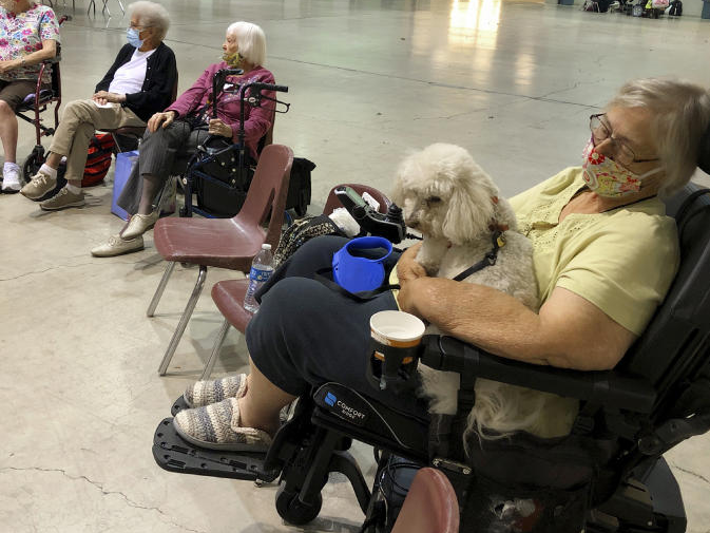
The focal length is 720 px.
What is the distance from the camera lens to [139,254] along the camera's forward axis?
3807 millimetres

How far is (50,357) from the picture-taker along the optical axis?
9.20ft

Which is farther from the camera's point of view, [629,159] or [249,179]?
[249,179]

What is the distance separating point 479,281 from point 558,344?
245 millimetres

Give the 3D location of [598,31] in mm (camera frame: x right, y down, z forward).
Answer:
(5325, -5152, 16121)

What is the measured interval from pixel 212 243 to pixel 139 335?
516 mm

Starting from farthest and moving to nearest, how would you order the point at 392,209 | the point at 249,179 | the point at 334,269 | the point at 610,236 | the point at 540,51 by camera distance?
the point at 540,51 → the point at 249,179 → the point at 392,209 → the point at 334,269 → the point at 610,236

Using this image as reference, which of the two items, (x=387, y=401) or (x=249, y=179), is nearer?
(x=387, y=401)

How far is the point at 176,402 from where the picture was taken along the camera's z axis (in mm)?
2061

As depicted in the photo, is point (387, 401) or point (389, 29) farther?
point (389, 29)

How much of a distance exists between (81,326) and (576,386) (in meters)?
2.26

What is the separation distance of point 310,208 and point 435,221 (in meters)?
2.75

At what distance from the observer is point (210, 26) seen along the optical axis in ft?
36.9

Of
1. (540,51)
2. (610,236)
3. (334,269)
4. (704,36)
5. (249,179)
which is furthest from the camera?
(704,36)

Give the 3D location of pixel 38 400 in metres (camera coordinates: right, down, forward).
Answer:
(-1.13, 0.48, 2.54)

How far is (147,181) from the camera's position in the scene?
388 cm

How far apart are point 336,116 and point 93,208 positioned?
9.34 ft

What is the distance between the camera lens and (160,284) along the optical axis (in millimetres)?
3085

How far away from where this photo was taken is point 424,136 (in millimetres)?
6211

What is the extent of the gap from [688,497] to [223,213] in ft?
8.18

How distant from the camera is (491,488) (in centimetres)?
158

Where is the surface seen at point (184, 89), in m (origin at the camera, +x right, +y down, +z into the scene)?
(-1.67, -1.73, 7.01)

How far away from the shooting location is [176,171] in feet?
13.1
